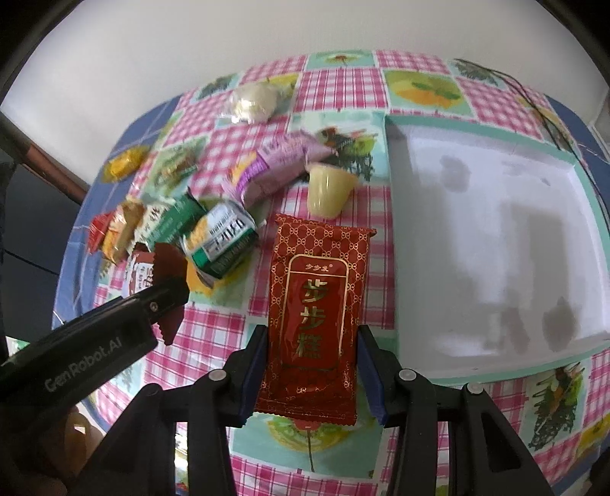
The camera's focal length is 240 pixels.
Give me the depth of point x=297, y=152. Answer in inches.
Close to 7.4 in.
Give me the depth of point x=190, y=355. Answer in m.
0.187 m from the camera.
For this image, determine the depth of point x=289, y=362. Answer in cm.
It's roughly 10.9 cm from the lens.
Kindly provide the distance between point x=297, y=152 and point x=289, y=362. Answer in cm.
It comes to 16.8 cm.
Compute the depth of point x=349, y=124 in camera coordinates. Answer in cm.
Roughly 23.1 cm from the viewpoint.
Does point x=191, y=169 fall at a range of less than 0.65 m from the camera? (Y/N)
Y
